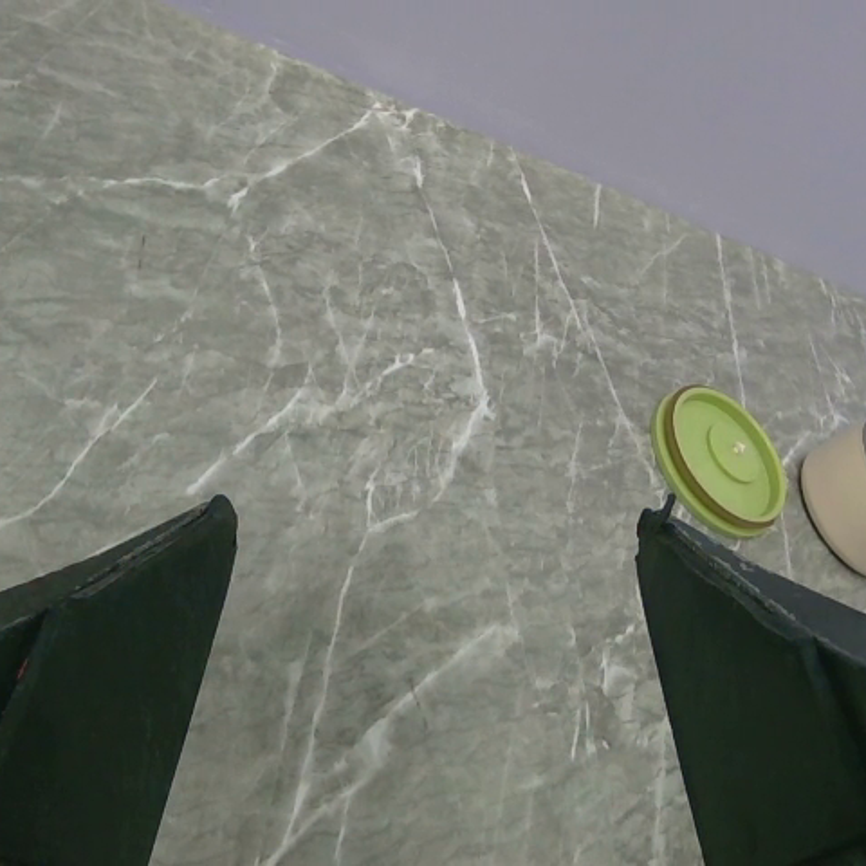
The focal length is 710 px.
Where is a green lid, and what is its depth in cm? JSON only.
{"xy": [718, 459], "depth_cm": 48.3}
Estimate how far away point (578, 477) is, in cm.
42.4
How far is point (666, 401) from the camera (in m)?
0.495
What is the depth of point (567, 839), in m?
0.311
